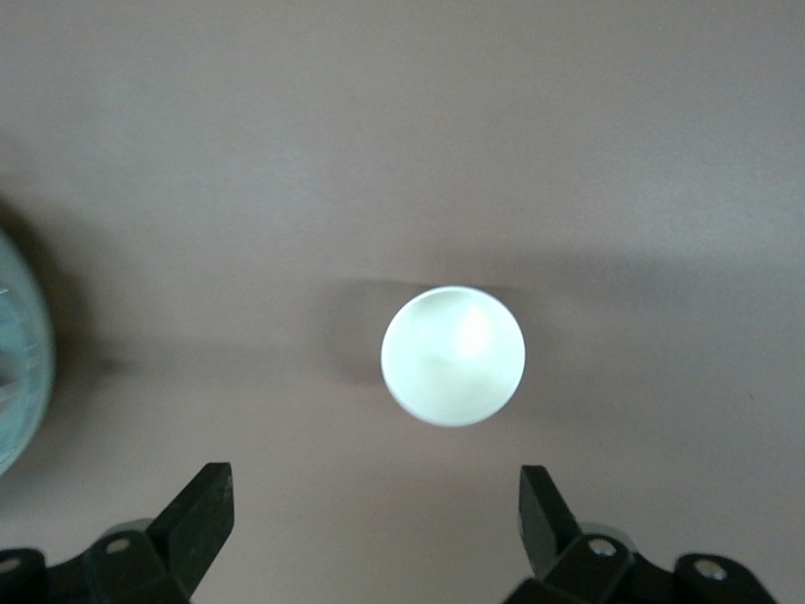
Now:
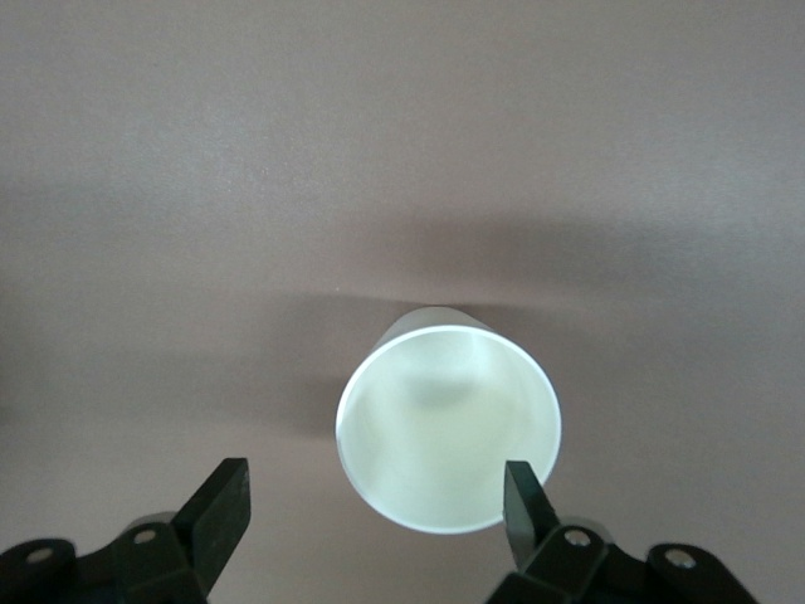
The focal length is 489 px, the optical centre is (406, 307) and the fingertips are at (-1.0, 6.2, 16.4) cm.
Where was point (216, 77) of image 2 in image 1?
[294, 129]
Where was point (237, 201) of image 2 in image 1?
[305, 214]
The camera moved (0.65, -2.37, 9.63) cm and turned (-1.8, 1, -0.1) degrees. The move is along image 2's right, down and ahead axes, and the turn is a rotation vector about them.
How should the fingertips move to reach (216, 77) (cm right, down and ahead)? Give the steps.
In image 1: (294, 129)
Lens distortion: small
With the camera's turn undone = (294, 129) rotated by (1.8, -1, 0.1) degrees = (284, 110)
Parallax in x = 284 - 216 = 68 px
Pixels from centre = 284 - 406 = -122 px
Depth = (focal length * move right - pixels from centre * move ahead) / parallax = (489 * 0.65 - (-122) * 9.63) / 68 = (317.85 - (-1174.86)) / 68 = 1492.71 / 68 = 22.0 cm
Right of the camera = (x - centre x) * depth / focal length = (216 - 406) * 22.0 / 489 = -8.5 cm
Down from the camera = (y - centre y) * depth / focal length = (77 - 307) * 22.0 / 489 = -10.3 cm
From the fingertips = (right, down, depth) - fingertips = (-8.5, -10.3, 22.0) - (-1.0, 6.2, 16.4) = (-7.5, -16.5, 5.6) cm
Between the fingers? no
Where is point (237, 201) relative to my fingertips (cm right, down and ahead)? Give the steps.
In image 1: (305, 214)
Lens distortion: small
With the camera's turn undone = (305, 214) rotated by (1.8, -1, 0.1) degrees = (296, 197)
Parallax in x = 296 - 237 = 59 px
Pixels from centre = 296 - 406 = -110 px
Depth = (focal length * move right - pixels from centre * move ahead) / parallax = (489 * 0.65 - (-110) * 9.63) / 59 = (317.85 - (-1059.3)) / 59 = 1377.15 / 59 = 23.3 cm
Right of the camera = (x - centre x) * depth / focal length = (237 - 406) * 23.3 / 489 = -8.1 cm
Down from the camera = (y - centre y) * depth / focal length = (201 - 307) * 23.3 / 489 = -5.1 cm
From the fingertips = (right, down, depth) - fingertips = (-8.1, -5.1, 23.3) - (-1.0, 6.2, 16.4) = (-7.1, -11.3, 6.9) cm
Between the fingers? no
